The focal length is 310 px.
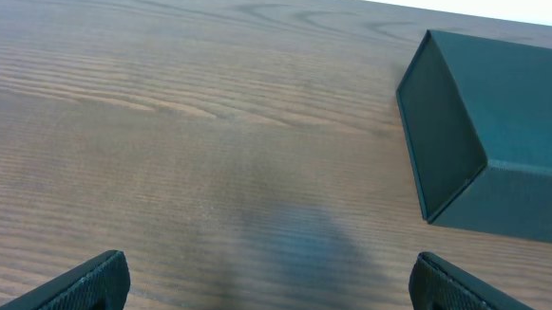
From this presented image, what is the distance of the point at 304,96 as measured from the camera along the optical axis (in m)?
0.350

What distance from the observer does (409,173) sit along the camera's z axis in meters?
0.293

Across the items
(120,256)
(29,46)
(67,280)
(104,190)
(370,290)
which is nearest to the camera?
(67,280)

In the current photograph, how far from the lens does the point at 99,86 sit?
31.7cm

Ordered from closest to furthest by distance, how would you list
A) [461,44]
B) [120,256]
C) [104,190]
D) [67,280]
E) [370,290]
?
[67,280] → [120,256] → [370,290] → [104,190] → [461,44]

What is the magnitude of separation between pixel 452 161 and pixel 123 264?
233 millimetres

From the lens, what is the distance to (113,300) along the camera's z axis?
0.087 metres

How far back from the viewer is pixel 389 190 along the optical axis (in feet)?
0.911

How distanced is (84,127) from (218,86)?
0.456 feet

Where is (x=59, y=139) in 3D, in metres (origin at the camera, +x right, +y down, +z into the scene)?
(-0.192, -0.013, 0.265)

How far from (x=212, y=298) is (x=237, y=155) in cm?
12.4

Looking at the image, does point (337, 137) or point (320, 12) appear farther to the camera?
point (320, 12)

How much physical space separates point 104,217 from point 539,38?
0.706m

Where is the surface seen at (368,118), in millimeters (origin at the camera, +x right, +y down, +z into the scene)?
(100, -39, 338)

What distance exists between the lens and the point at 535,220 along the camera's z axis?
9.27 inches

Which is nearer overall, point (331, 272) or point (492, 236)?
point (331, 272)

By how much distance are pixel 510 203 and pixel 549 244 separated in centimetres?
8.3

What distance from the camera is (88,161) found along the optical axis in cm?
25.5

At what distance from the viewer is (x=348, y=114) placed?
13.38 inches

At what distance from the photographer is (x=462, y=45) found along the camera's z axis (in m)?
0.299

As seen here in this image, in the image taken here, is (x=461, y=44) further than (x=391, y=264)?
Yes

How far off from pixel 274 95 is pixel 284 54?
88mm

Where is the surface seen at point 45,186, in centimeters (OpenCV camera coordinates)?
(-18.1, 2.5, 23.4)
